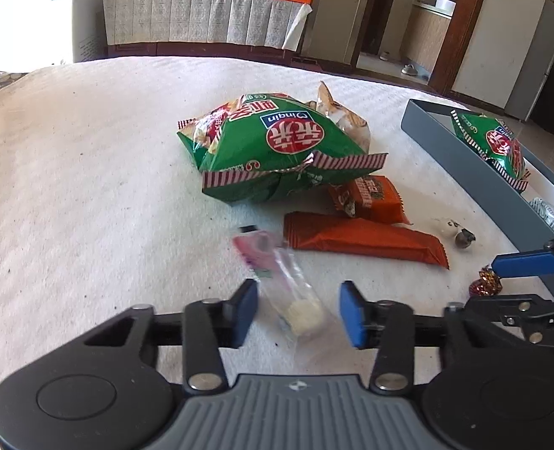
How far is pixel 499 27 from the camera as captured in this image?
1903 millimetres

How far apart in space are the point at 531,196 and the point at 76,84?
657 millimetres

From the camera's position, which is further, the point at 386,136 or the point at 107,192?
the point at 386,136

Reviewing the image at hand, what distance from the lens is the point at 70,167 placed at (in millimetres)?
231

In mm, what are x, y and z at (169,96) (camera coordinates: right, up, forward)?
(-134, 156, 350)

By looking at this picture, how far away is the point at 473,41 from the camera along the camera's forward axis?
2027mm

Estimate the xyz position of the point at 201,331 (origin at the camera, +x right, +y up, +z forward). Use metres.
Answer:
(-0.023, -0.031, 0.088)

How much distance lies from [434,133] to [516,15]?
309.7cm

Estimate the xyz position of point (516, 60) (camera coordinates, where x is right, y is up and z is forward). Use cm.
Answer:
(234.5, 163.5, 212.8)

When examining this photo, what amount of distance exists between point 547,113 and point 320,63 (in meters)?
3.341

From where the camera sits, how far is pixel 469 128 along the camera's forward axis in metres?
0.272

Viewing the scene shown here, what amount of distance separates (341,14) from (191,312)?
238.2cm

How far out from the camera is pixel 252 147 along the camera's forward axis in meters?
0.173

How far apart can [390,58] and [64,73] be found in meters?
3.648

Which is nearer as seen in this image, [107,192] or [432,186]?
[107,192]

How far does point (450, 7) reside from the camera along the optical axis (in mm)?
2247

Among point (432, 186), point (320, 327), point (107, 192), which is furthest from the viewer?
point (432, 186)

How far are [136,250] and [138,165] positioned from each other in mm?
94

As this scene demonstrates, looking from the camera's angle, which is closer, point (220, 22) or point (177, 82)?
point (177, 82)

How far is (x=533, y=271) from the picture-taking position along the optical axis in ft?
0.530

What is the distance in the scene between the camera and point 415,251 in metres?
0.205

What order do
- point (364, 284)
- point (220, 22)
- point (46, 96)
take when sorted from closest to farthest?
point (364, 284) < point (46, 96) < point (220, 22)

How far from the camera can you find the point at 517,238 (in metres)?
0.234
